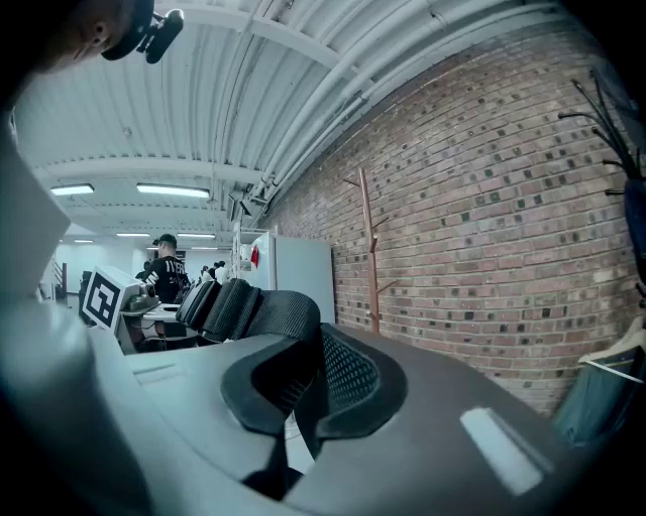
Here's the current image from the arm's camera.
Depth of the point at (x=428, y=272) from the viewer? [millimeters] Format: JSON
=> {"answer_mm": 704}
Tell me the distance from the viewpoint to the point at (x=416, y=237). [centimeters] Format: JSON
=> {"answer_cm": 75.9}
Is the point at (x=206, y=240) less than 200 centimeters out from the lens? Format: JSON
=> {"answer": false}
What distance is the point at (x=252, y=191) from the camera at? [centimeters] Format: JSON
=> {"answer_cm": 231.0}
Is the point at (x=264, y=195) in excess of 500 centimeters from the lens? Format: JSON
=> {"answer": false}
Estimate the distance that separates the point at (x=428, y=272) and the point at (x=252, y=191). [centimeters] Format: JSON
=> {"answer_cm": 263.8}
